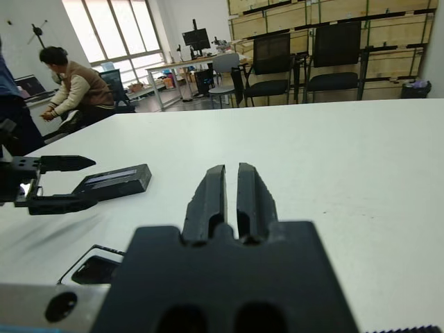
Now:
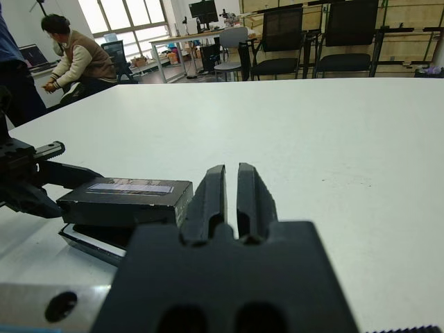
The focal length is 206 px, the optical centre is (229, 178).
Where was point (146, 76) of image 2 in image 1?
[142, 101]
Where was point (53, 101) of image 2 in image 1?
[51, 129]
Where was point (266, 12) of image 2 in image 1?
[256, 38]
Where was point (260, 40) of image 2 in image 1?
[251, 64]
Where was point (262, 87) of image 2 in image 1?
[256, 112]
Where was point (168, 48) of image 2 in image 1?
[163, 74]
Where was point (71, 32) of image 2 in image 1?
[68, 63]
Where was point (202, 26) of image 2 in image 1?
[195, 52]
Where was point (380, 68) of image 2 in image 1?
[368, 85]
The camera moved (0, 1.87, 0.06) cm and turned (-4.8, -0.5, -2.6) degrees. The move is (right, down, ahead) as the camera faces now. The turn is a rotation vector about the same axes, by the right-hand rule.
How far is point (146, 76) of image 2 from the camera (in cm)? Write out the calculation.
Same point in image 1: (142, 101)
Lens distortion: small
With the camera's turn undone = (142, 101) rotated by (4.8, 0.5, 2.6) degrees = (145, 77)
Disparity in x = 145 - 146 = -1 px, too small to triangulate
Depth ≈ 365.2 cm
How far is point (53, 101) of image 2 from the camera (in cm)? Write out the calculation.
Same point in image 1: (51, 129)
Lens distortion: small
With the camera's turn undone = (51, 129) rotated by (4.8, 0.5, 2.6) degrees = (52, 103)
Disparity in y = 103 - 101 = 2 px, too small to triangulate
Depth ≈ 266.7 cm
